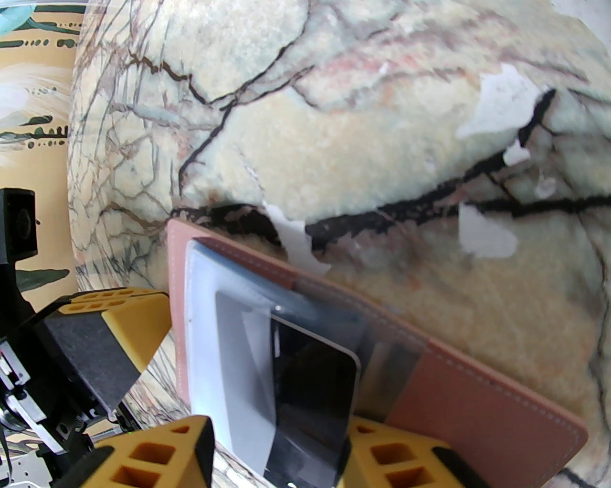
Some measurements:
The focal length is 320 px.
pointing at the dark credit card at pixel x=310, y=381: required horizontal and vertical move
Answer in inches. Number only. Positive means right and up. [0.3, 0.6]
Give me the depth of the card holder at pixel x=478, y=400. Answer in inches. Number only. 2.3
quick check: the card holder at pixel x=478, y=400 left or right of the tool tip right
